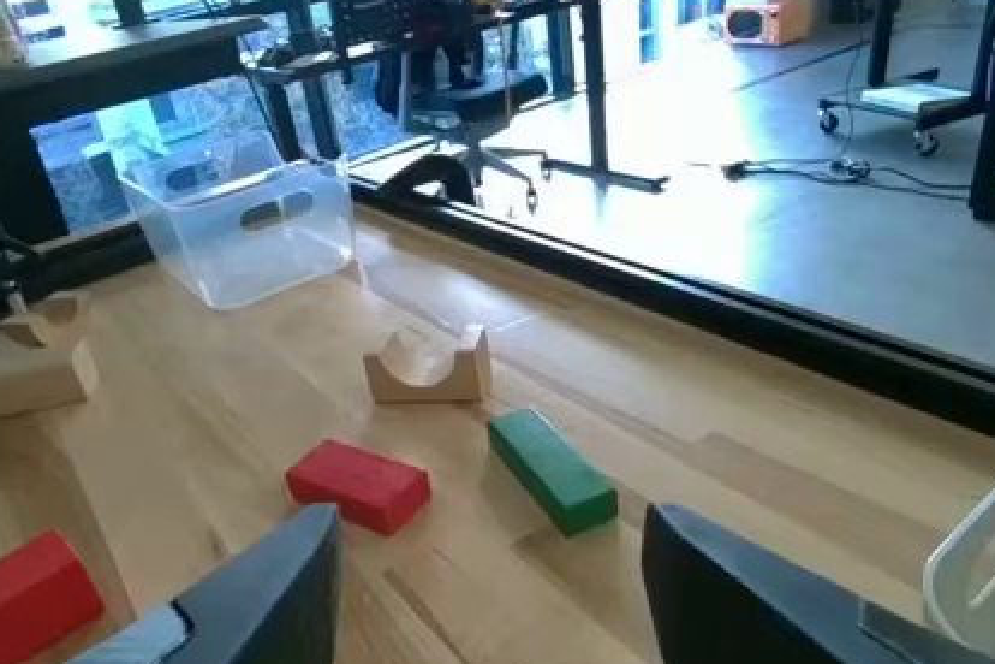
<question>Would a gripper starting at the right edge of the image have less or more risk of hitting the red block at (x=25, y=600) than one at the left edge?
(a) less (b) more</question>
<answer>a</answer>
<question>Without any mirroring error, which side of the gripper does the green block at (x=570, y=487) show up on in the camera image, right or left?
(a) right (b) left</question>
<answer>a</answer>
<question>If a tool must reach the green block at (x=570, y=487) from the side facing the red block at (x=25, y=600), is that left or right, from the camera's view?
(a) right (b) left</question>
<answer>b</answer>
